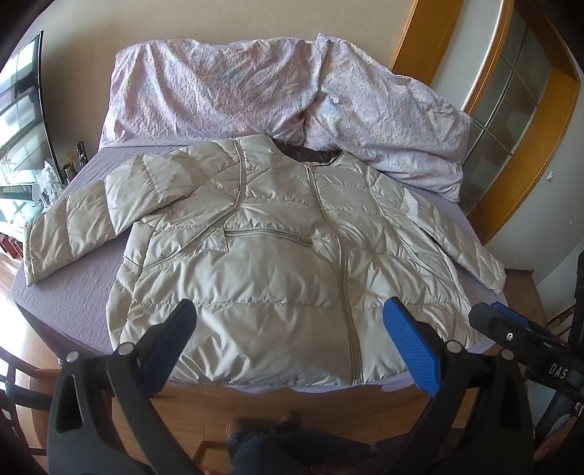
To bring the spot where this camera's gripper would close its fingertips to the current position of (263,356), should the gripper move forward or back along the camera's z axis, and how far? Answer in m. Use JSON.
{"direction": "forward", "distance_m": 0.049}

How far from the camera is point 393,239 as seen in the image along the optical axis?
1.255ft

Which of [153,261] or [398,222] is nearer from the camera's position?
[153,261]

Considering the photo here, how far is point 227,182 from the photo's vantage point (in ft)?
1.23

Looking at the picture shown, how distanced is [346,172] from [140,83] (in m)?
0.60

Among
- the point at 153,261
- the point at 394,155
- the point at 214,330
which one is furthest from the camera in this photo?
the point at 394,155

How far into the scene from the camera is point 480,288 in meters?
0.41

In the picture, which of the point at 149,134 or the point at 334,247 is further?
the point at 149,134

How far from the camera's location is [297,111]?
0.49m

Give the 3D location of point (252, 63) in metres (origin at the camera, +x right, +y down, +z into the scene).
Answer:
(-0.094, -0.420, 0.414)

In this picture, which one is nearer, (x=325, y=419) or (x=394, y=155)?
(x=394, y=155)

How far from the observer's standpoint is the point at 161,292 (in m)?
0.22

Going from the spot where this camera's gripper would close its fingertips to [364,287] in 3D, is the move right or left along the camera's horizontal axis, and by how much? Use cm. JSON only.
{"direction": "right", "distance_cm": 10.5}

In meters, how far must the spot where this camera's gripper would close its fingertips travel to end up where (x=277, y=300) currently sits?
0.11

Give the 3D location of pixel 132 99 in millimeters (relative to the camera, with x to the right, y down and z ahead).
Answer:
(-420, -365, 395)

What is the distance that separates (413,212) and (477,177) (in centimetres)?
114.8

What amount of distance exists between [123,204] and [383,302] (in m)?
0.42

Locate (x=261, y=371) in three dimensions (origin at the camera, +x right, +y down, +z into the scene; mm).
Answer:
(-27, 119, 175)

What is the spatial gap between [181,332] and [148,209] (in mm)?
268

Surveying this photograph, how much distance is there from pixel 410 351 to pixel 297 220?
0.25 meters

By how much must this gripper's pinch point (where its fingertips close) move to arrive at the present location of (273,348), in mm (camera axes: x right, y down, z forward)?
(-17, 66, 56)

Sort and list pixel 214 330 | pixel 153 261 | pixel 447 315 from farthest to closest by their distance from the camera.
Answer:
pixel 447 315 → pixel 153 261 → pixel 214 330

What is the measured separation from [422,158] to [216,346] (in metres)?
0.69

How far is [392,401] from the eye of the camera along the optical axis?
74.6cm

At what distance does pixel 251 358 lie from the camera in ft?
0.57

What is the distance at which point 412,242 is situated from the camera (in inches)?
15.39

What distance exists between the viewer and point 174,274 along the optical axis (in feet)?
0.75
